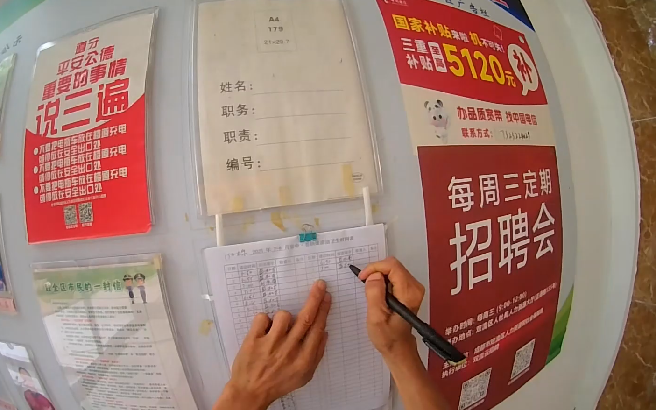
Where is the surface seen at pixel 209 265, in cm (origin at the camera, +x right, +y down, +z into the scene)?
(-12.9, 6.7, 29.0)

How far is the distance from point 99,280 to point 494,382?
68.3cm

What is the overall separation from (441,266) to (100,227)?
450 millimetres

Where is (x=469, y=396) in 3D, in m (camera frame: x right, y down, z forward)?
(0.276, 0.353, 0.398)

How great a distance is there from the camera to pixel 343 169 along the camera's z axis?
33.6cm

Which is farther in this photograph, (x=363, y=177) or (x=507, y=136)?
(x=507, y=136)

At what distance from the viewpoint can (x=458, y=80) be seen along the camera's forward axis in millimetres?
395

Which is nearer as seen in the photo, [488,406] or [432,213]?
[432,213]

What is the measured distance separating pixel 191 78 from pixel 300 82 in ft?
0.436

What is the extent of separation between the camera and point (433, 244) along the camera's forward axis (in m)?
0.377

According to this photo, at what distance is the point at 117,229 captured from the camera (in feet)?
0.859

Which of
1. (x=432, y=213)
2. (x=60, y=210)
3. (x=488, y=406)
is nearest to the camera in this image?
(x=60, y=210)

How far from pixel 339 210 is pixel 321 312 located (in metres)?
0.121

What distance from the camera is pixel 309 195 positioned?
327 millimetres

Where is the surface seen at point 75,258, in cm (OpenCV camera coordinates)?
(-30.4, 6.6, 24.2)

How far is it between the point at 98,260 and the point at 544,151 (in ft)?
2.531

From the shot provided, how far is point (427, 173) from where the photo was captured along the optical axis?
37.7 cm

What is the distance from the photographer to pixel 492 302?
0.406 meters

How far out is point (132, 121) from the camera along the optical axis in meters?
0.267

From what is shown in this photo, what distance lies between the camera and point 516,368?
435 mm

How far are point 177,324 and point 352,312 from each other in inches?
8.46

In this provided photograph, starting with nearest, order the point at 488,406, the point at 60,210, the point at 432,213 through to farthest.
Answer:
the point at 60,210
the point at 432,213
the point at 488,406
